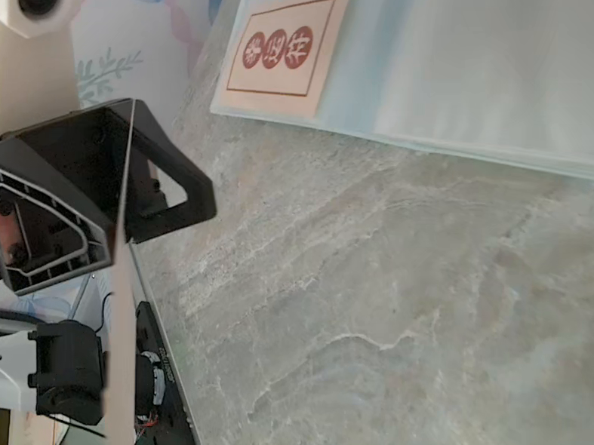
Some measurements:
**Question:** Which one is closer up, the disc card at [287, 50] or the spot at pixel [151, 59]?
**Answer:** the disc card at [287, 50]

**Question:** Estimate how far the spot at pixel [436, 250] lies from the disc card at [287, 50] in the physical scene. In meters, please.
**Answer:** 0.190 m

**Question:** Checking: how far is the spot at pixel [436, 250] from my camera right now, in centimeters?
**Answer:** 34.4 cm

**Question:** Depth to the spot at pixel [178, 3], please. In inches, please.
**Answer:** 25.3 in

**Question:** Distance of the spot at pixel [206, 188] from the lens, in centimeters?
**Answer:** 19.7 cm

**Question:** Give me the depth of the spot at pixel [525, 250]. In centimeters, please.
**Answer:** 30.7 cm

